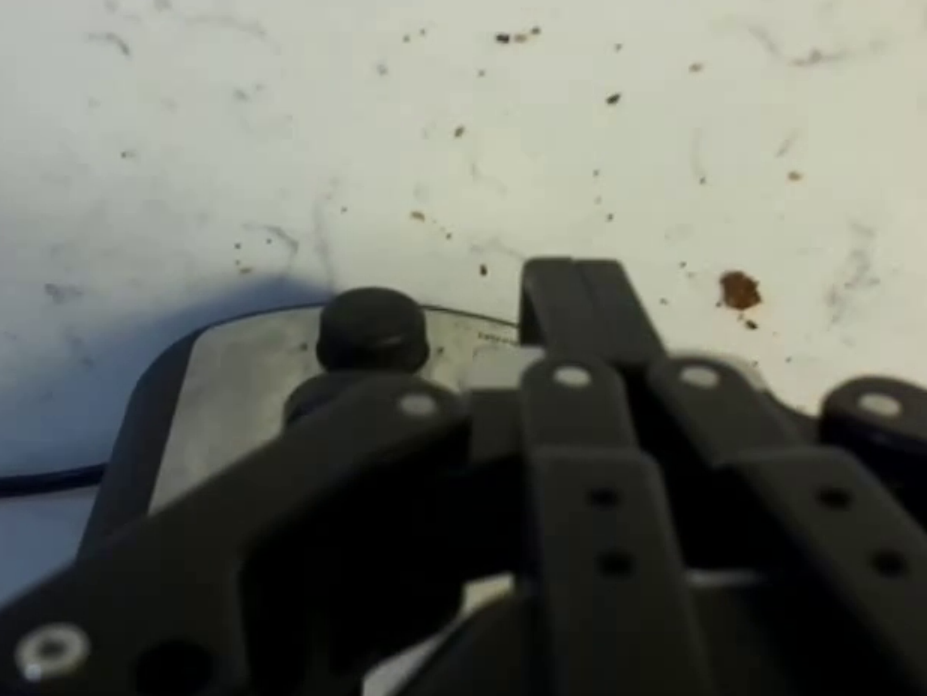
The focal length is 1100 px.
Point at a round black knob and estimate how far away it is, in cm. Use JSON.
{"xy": [372, 335], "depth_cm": 27.6}
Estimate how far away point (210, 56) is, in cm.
29.0
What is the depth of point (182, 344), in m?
0.31
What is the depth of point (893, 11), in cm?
27.8
